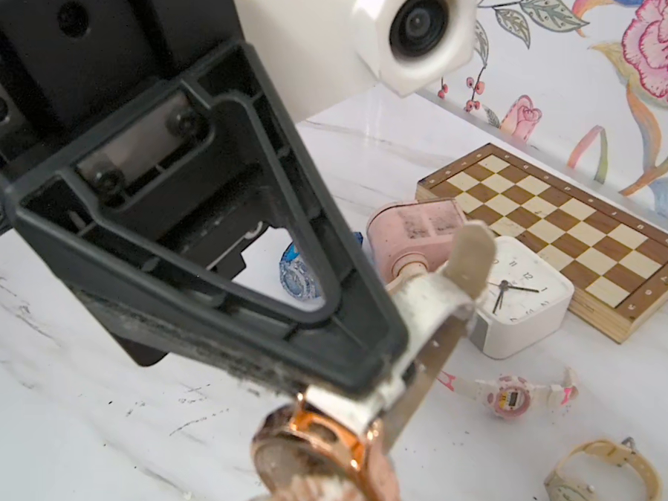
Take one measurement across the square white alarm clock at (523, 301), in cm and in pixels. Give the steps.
Physical span ≈ 9.3 cm
Edges: (507, 356), (537, 255)
Span in the image = √((537 − 507)² + (356 − 255)²) = 105 px
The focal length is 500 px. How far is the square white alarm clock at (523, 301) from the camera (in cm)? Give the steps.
Distance = focal length × physical span ÷ span in the image = 500 × 9.3 ÷ 105 = 44.3 cm
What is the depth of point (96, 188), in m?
0.101
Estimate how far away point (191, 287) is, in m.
0.097
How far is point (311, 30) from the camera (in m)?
0.139
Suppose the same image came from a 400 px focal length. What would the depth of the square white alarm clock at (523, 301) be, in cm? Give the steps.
Distance = focal length × physical span ÷ span in the image = 400 × 9.3 ÷ 105 = 35.4 cm
